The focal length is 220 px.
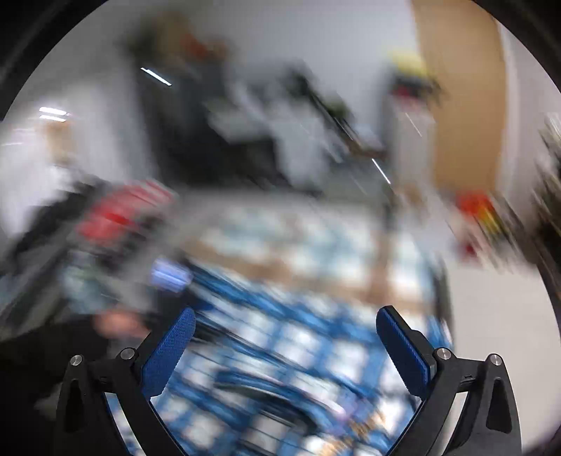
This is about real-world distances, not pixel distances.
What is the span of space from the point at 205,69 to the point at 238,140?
32.70 inches

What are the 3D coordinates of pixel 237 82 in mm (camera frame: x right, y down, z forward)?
(-494, -1563, 1629)

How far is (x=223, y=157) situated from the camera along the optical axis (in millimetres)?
1775

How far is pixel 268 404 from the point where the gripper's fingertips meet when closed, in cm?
28.5

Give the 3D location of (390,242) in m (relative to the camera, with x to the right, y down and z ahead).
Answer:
(0.299, 0.001, 0.575)

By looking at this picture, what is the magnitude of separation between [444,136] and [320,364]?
6.136ft

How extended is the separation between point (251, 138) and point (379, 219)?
1.14 meters

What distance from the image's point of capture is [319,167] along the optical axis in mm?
1500

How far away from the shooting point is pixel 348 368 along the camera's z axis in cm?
31.7

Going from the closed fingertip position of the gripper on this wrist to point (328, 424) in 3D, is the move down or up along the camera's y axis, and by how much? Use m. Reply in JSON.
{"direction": "down", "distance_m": 0.249}

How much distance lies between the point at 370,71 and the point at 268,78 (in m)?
0.89

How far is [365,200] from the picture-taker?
1283mm

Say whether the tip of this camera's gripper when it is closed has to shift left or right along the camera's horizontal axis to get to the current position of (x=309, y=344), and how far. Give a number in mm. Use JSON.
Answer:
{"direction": "right", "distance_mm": 40}

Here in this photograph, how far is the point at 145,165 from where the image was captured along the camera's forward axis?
7.015 feet

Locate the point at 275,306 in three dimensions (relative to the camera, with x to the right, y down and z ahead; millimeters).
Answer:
(-28, 140, 460)

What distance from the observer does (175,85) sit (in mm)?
1424

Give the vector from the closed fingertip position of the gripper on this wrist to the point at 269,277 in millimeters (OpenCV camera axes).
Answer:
(-47, 54, 408)

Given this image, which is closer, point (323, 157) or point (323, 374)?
point (323, 374)

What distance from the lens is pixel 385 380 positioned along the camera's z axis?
0.29 metres

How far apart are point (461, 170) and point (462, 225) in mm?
539

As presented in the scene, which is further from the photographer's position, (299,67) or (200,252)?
(299,67)

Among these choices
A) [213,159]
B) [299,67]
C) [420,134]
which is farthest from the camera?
[213,159]

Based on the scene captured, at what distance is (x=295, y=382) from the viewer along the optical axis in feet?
1.04

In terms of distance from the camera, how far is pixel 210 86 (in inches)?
57.97

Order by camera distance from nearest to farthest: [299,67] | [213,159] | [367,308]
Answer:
1. [367,308]
2. [299,67]
3. [213,159]

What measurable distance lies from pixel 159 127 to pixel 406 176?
2.45 metres
